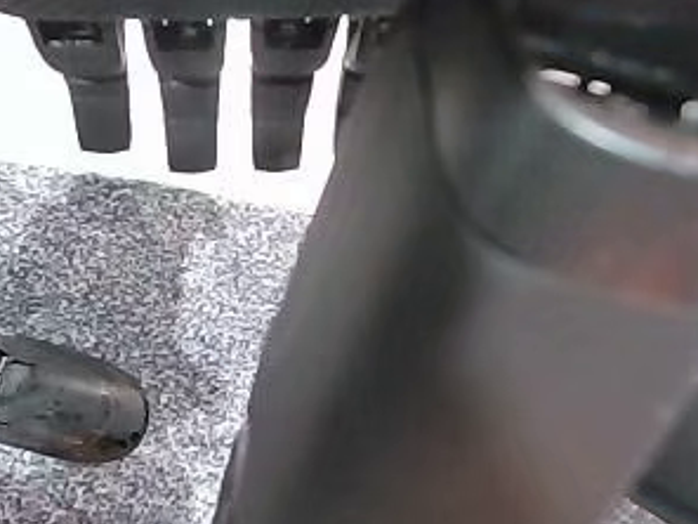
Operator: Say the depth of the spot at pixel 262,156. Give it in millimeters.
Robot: 194 mm.
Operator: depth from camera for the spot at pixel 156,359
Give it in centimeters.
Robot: 48.9 cm.
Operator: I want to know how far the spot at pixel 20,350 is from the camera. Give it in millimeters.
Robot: 430 mm.
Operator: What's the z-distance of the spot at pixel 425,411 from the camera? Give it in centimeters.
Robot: 6.0 cm.
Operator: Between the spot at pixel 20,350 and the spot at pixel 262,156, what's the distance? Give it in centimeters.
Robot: 31.0 cm.
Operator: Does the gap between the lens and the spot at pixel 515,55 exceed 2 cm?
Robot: Yes.
